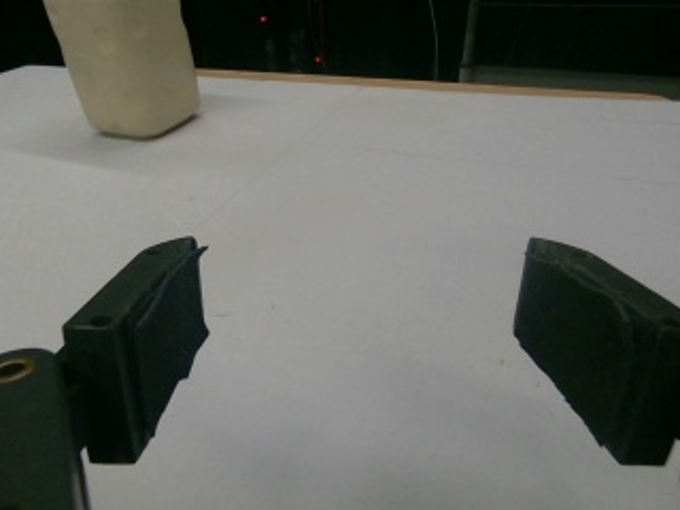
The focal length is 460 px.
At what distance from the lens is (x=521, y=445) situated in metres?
0.150

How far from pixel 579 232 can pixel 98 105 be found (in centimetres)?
36.0

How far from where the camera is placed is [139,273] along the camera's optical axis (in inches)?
3.19

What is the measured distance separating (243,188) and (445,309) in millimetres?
162

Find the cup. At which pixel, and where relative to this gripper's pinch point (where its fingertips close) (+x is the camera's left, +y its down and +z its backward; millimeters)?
(128, 64), offset (163, -149, -225)

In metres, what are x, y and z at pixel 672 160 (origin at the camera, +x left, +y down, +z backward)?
(-0.213, -0.061, -0.302)

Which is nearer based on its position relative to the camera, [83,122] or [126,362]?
[126,362]

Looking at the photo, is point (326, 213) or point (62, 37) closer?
point (326, 213)

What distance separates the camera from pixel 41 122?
0.433 m

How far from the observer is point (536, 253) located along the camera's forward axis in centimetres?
9.3

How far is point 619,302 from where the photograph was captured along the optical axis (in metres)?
0.073

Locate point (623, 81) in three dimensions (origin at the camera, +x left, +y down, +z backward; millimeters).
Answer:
(-866, -530, -1435)

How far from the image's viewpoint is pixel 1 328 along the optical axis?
0.202m

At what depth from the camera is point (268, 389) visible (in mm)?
170

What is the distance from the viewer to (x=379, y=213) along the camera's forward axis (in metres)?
0.267

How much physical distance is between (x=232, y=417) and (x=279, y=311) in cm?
5.5

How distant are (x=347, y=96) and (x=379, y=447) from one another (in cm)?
36.3

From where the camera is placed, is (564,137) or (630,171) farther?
(564,137)
